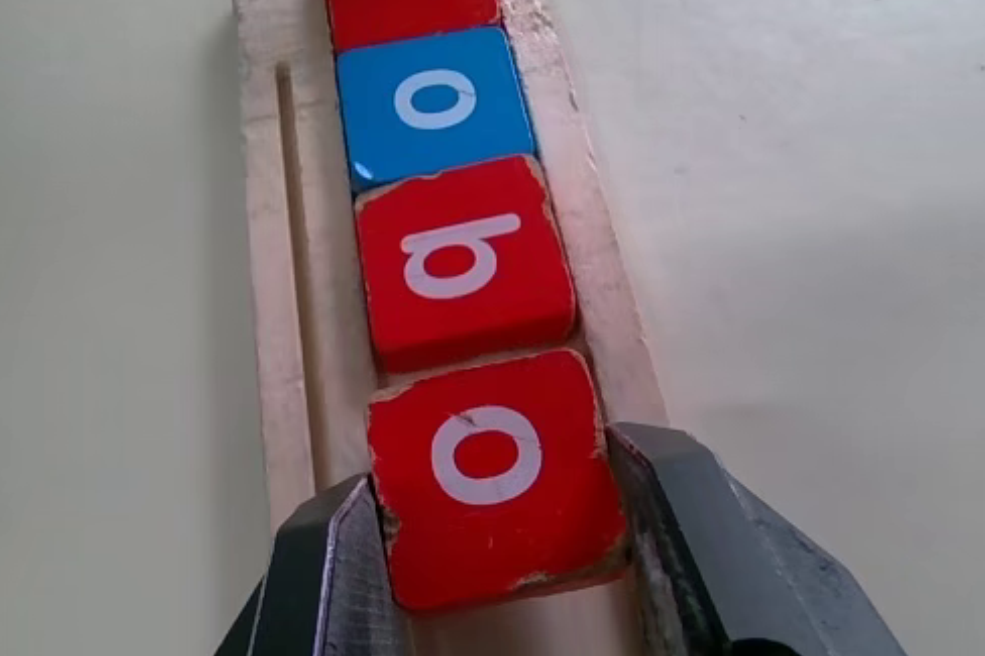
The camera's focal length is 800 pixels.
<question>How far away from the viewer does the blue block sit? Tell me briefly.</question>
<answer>About 133 mm from the camera.</answer>
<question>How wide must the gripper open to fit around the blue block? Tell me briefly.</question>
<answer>Roughly 30 mm.</answer>
